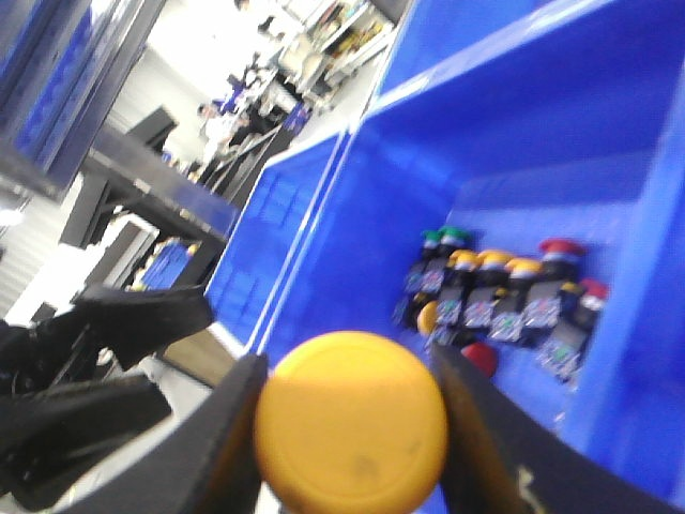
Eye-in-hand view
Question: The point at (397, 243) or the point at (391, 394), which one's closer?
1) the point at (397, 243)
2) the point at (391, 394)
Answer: 2)

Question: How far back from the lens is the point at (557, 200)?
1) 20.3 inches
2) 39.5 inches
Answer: 1)

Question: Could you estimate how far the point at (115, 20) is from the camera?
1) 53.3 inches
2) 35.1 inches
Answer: 2)

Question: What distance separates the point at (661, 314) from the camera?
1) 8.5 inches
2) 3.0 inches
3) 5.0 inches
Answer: 1)

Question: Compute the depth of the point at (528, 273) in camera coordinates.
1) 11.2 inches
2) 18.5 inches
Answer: 2)

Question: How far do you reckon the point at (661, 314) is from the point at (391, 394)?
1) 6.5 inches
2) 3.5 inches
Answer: 1)

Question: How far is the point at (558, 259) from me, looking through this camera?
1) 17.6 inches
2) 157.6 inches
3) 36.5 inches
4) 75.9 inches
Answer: 1)

